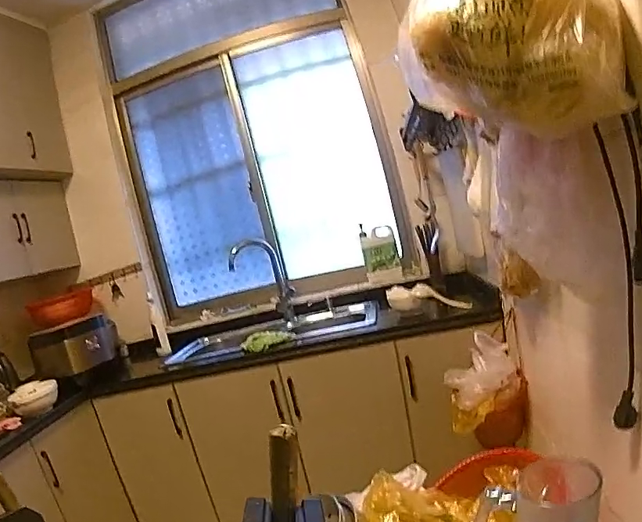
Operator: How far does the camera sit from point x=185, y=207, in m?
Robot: 2.164 metres.
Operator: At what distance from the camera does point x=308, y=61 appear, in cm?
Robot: 202.9 centimetres.
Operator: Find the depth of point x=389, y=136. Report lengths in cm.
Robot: 192.6 centimetres.
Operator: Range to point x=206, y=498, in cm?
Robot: 151.7 centimetres.
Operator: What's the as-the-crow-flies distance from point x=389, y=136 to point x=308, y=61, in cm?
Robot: 50.9 centimetres.
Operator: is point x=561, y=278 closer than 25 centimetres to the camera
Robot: No.
